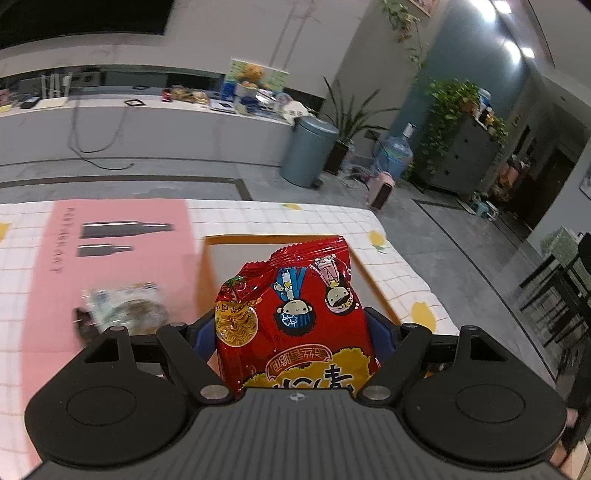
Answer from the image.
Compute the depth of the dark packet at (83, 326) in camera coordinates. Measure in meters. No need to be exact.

0.24 meters.

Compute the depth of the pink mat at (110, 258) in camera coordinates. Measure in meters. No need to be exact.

0.35 meters.

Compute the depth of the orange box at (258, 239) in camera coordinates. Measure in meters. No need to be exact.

0.34 meters.

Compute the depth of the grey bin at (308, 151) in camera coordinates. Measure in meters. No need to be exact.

1.49 meters.

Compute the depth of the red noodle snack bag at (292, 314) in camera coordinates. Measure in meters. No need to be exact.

0.12 meters.

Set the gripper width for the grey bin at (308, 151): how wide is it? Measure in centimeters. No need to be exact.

25 centimeters.

